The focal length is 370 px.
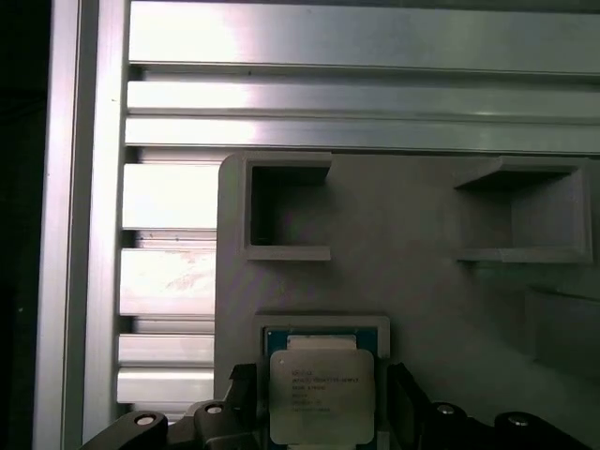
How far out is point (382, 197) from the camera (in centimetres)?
17.1

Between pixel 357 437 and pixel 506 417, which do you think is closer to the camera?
pixel 506 417

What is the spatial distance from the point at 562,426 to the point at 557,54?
0.176 meters

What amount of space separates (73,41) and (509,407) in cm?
26.6

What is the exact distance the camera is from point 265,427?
15.2 centimetres

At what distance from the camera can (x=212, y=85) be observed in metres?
0.179

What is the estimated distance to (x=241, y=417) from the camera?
10.5 cm

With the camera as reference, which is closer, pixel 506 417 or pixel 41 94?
pixel 506 417

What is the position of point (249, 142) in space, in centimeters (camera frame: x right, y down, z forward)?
(-2.3, -4.1, 17.7)

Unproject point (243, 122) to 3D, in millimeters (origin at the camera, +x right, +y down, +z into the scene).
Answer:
(-26, -51, 178)

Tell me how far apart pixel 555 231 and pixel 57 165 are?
21.6cm

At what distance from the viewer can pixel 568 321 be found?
5.76 inches

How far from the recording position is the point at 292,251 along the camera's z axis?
0.129 metres

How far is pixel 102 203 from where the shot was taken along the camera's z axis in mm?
174

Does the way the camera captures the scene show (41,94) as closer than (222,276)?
No

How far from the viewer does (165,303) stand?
17.3cm

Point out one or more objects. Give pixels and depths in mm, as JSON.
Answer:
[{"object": "cpu", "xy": [321, 395], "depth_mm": 149}, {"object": "gray plastic fixture", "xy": [413, 244], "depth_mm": 169}, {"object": "slatted aluminium table", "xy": [168, 282], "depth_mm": 173}]

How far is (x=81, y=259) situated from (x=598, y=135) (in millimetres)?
256
